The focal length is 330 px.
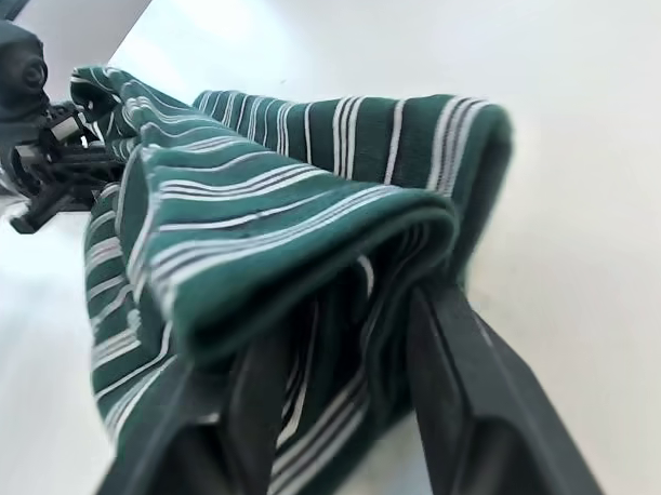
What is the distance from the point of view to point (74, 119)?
0.21 m

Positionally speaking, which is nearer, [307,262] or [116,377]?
[307,262]

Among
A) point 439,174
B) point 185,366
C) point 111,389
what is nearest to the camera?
point 185,366

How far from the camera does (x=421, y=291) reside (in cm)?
7.4

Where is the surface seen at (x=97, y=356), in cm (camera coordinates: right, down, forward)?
(-9.8, 4.6, 13.9)

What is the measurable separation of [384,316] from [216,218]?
4.7 centimetres

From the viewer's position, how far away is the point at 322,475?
93 mm

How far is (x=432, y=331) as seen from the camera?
0.211 ft

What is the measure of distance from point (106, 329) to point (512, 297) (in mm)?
162

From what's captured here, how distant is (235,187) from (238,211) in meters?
0.01

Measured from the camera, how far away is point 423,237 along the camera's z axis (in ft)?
0.25

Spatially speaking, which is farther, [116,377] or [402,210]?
[116,377]

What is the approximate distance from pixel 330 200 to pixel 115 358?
0.377ft

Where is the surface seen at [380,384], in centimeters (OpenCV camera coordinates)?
(1.4, 3.7, 8.8)

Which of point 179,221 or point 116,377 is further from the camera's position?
point 116,377

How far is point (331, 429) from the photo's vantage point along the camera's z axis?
9.1cm

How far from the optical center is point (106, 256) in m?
0.17

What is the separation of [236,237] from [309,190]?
2.4 cm

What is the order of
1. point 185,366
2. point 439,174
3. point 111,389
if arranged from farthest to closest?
point 111,389 > point 439,174 > point 185,366

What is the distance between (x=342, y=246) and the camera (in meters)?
0.07

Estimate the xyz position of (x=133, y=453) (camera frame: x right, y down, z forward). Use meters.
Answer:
(-0.031, 0.033, 0.051)

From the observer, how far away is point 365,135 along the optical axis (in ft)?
0.34
